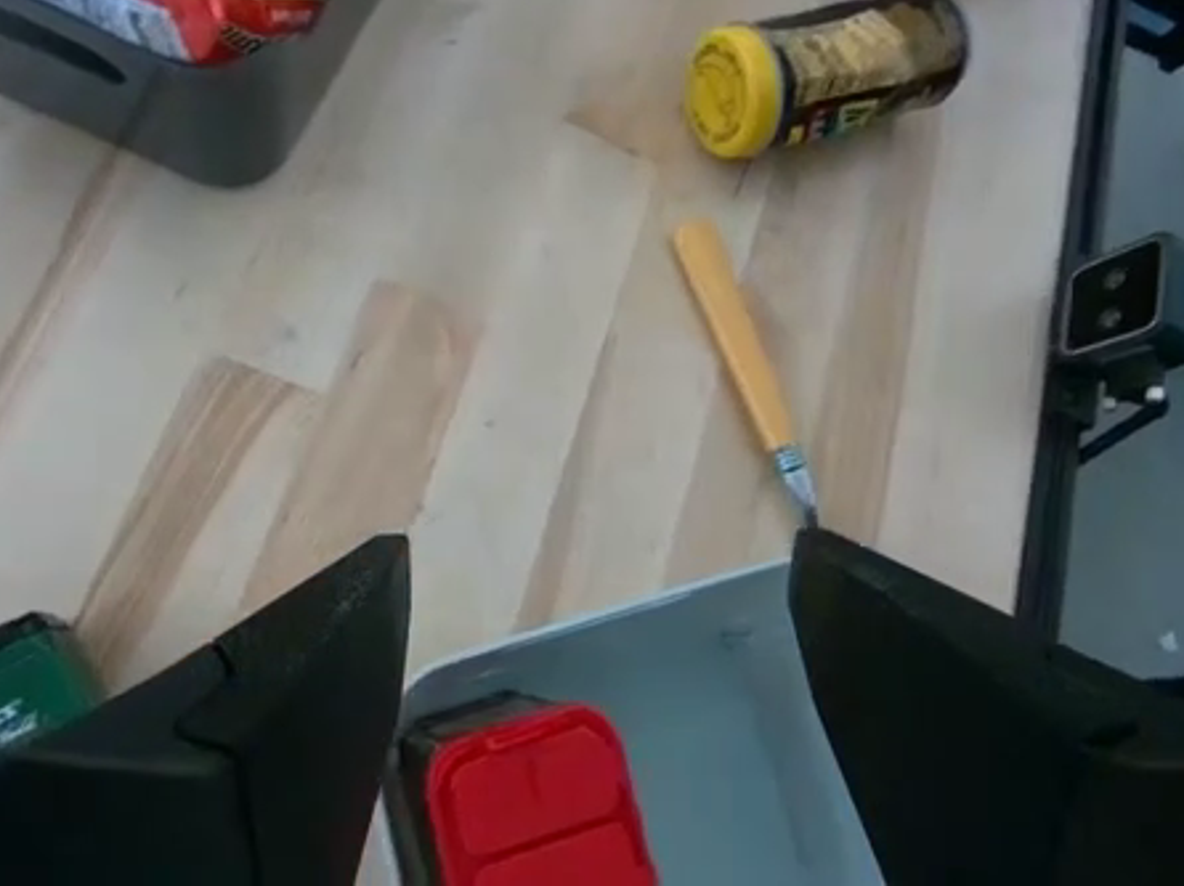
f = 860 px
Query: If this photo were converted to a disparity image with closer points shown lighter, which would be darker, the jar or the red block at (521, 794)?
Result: the jar
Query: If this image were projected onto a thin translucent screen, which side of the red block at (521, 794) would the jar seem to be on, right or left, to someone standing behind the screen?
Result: left
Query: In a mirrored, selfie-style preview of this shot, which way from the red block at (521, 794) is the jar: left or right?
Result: left
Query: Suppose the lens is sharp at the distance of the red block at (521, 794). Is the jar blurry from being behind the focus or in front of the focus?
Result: behind the focus
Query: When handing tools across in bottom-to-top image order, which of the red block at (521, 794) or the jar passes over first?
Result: the red block
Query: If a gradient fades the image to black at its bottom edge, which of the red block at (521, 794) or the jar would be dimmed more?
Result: the red block
